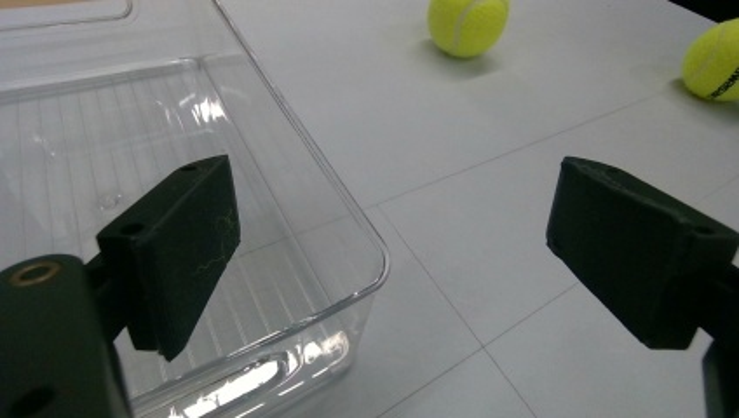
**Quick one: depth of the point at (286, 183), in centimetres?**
21.4

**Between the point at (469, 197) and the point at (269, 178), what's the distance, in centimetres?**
11.8

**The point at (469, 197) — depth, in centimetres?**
22.7

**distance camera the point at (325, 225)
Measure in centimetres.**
20.0

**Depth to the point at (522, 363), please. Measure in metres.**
0.167

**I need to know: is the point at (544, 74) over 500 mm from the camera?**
No

